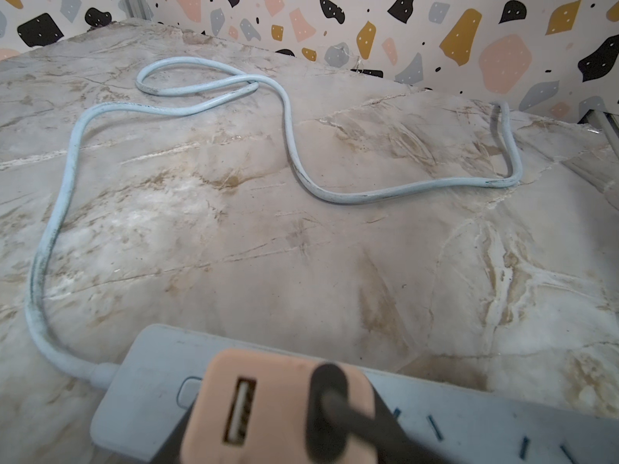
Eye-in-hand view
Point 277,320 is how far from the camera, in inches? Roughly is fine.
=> Approximately 6 in.
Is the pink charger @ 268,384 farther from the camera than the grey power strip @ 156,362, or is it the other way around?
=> The grey power strip.
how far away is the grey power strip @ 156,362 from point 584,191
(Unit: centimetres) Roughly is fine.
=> Approximately 36 cm.
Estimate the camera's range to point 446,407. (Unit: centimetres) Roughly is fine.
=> Approximately 10 cm.
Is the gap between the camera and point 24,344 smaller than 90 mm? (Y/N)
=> N.
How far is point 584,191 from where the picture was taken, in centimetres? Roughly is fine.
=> Approximately 26 cm.
